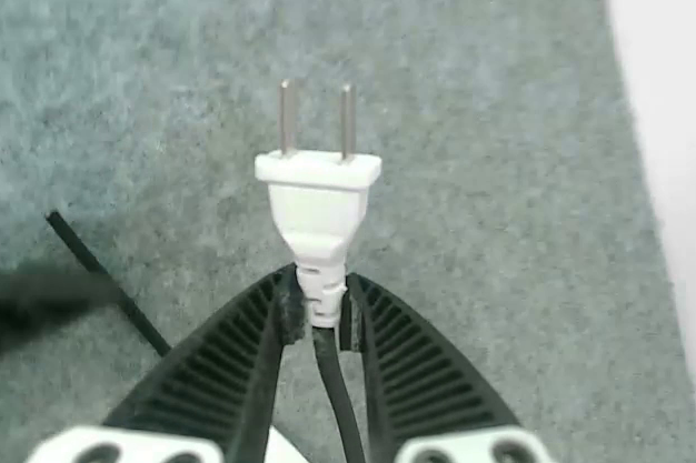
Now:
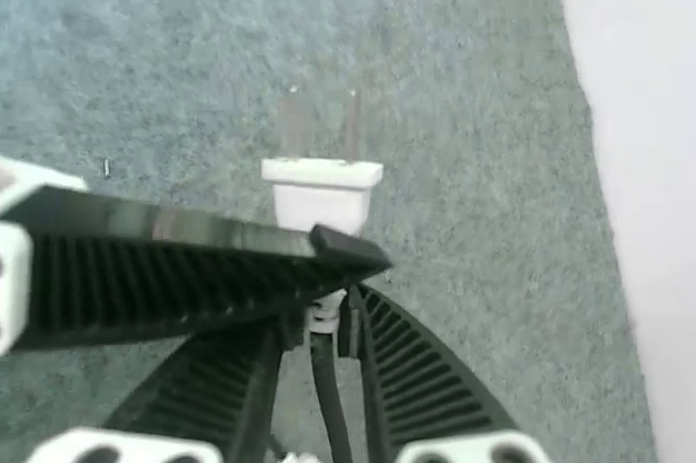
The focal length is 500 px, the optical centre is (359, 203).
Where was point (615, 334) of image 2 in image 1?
[637, 238]
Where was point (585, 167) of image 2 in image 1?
[596, 37]
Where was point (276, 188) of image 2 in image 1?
moved
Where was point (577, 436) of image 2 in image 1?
[594, 359]
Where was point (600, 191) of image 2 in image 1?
[616, 66]
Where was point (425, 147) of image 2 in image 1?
[385, 27]
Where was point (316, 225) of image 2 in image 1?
moved
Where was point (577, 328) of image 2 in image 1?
[591, 236]
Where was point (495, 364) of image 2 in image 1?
[492, 289]
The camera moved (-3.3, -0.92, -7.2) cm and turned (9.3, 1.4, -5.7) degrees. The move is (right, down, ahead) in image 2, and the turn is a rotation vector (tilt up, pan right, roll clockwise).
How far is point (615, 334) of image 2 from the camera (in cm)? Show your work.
In image 1: (637, 238)
Lens distortion: small
Corrected for the turn = (637, 238) rotated by (-9.3, -1.4, 5.7) degrees = (620, 348)
Parallax in y = 348 - 334 = 14 px
Pixels from centre = 348 - 203 = 145 px
Depth = (focal length * move down - pixels from centre * move ahead) / parallax = (500 * (-0.92) - 145 * (-7.2)) / 14 = (-460 - (-1044)) / 14 = 584 / 14 = 41.7 cm
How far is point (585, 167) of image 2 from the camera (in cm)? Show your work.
In image 1: (596, 37)
Lens distortion: small
Corrected for the turn = (596, 37) rotated by (-9.3, -1.4, 5.7) degrees = (584, 147)
Parallax in y = 147 - 167 = -20 px
Pixels from centre = 147 - 203 = -56 px
Depth = (focal length * move down - pixels from centre * move ahead) / parallax = (500 * (-0.92) - (-56) * (-7.2)) / (-20) = (-460 - 403.2) / (-20) = -863.2 / (-20) = 43.2 cm
